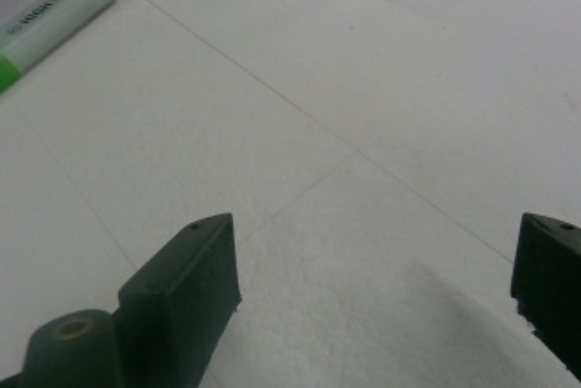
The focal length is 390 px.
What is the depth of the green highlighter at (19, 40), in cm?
19.5
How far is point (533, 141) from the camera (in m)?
0.164
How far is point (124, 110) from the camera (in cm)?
18.4
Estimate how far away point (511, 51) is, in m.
0.195
